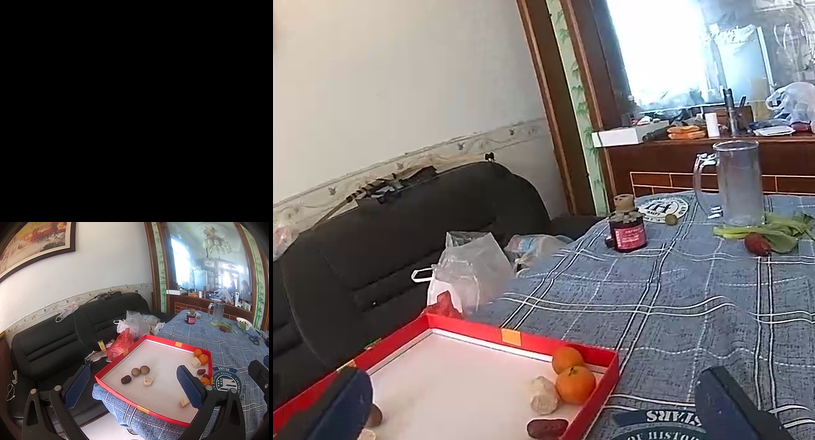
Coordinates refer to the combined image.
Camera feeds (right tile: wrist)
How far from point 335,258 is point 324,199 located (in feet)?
1.014

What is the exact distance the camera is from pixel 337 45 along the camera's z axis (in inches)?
48.20

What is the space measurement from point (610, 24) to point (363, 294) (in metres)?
1.452

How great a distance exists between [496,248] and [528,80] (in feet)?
3.775

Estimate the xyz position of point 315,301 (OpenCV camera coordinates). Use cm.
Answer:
(-67.9, 22.6, 97.4)

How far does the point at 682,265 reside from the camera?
0.514 m

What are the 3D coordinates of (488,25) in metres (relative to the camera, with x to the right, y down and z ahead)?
(-0.260, -0.956, 1.694)

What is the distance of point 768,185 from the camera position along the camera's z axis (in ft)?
3.331

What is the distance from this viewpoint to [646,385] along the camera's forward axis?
0.309 m

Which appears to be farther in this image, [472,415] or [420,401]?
[420,401]

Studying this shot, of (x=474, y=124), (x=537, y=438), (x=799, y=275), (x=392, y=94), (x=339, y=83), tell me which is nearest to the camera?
(x=537, y=438)

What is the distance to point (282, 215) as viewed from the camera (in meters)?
1.132

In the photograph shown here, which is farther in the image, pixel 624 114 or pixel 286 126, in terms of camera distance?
pixel 624 114

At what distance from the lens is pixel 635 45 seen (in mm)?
1492

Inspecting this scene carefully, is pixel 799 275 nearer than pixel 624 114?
Yes

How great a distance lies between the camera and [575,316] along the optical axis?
46.1 cm

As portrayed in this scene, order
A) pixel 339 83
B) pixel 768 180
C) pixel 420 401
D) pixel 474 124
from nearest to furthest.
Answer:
pixel 420 401 < pixel 768 180 < pixel 339 83 < pixel 474 124

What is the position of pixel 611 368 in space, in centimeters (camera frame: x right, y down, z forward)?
(5.9, 12.7, 30.9)

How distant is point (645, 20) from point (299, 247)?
1.530m

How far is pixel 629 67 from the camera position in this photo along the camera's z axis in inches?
60.64

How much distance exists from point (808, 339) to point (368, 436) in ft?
1.371

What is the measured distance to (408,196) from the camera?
1.309m

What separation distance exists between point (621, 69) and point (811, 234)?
1245mm
